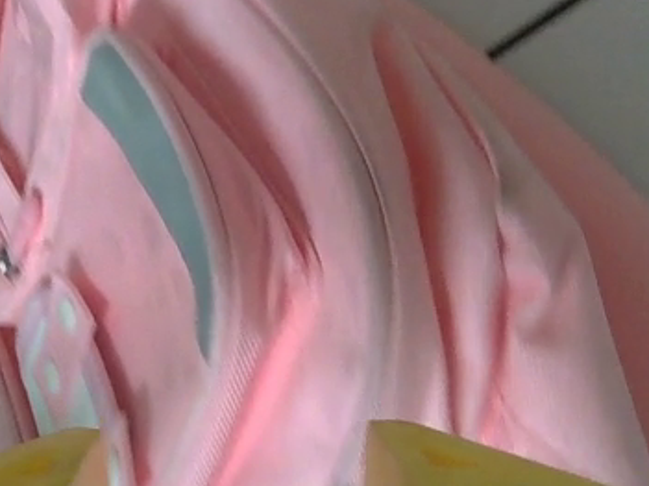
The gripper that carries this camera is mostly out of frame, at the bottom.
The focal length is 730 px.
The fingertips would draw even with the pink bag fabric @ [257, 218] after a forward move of 8.8 centimeters.
